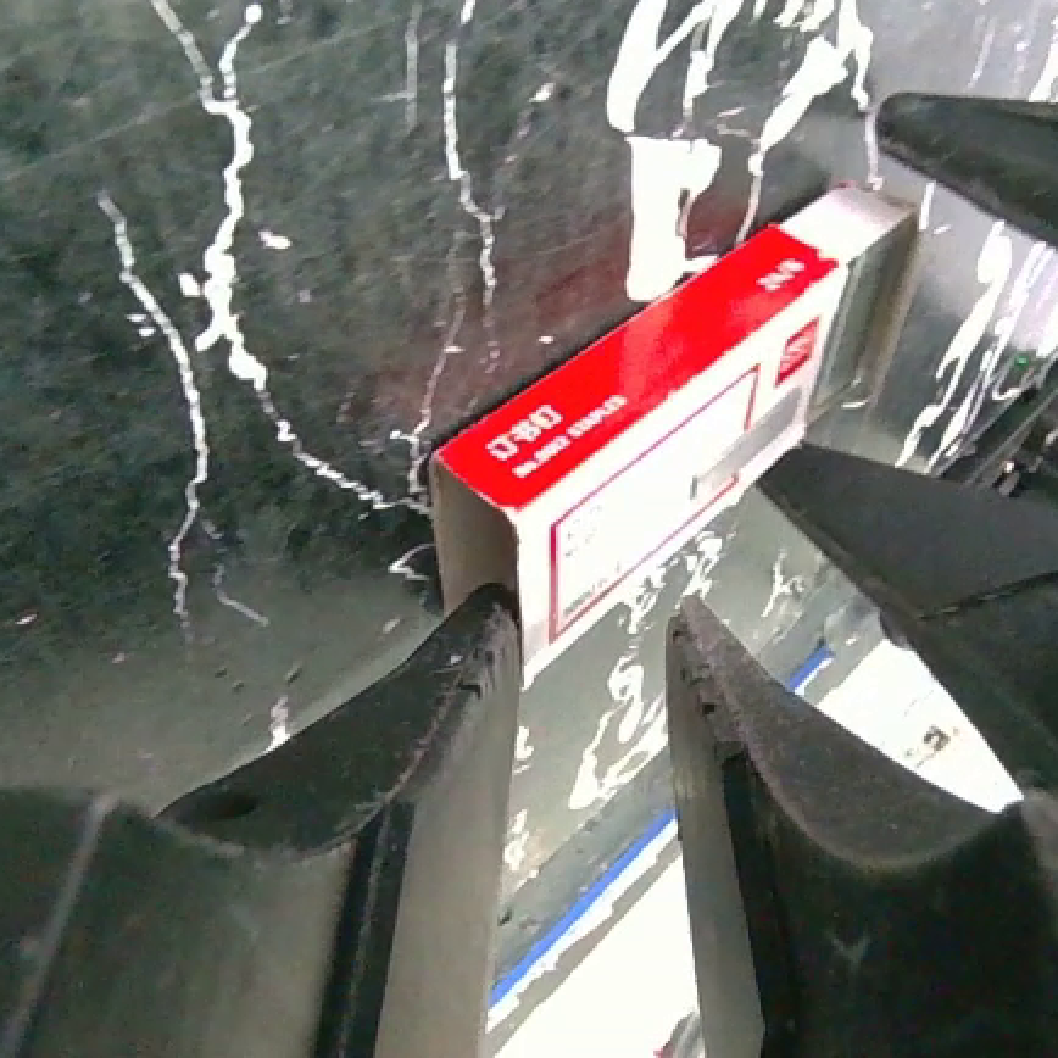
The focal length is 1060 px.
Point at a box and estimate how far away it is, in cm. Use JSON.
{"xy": [620, 449], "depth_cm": 13.5}
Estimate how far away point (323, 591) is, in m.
0.126
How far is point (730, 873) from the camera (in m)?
0.070
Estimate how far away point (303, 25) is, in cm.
8.2
